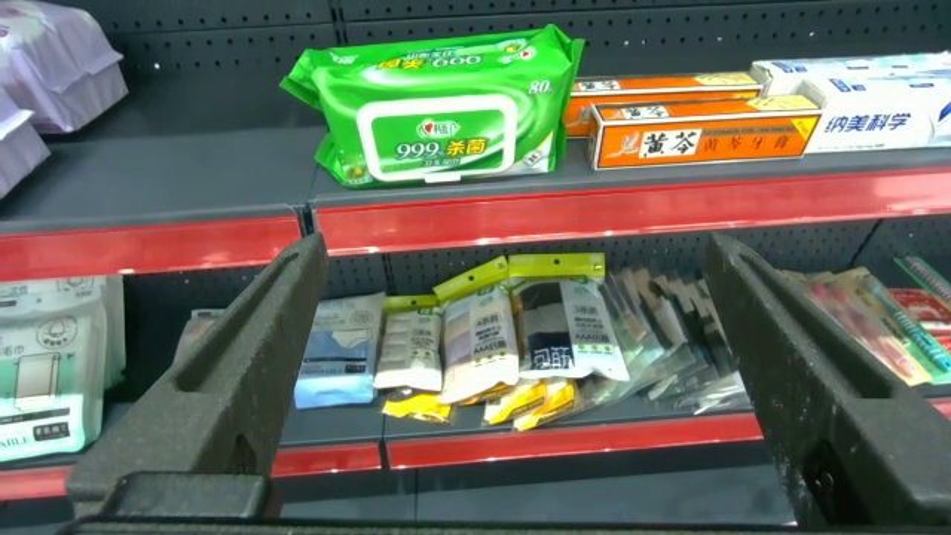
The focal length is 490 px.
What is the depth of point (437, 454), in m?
0.706
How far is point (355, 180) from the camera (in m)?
0.398
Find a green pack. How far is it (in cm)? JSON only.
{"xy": [433, 115], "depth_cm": 34.8}
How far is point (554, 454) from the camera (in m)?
0.715
